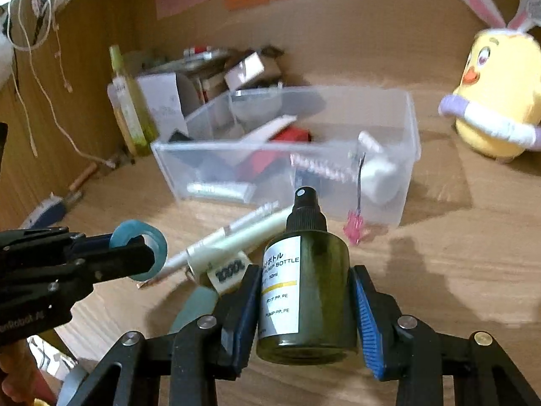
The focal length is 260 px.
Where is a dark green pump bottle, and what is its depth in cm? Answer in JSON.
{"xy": [308, 322], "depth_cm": 8.3}
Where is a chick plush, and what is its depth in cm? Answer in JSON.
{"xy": [502, 97], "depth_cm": 20.7}
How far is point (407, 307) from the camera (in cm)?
16.2
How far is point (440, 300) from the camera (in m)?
0.161
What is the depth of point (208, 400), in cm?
4.8
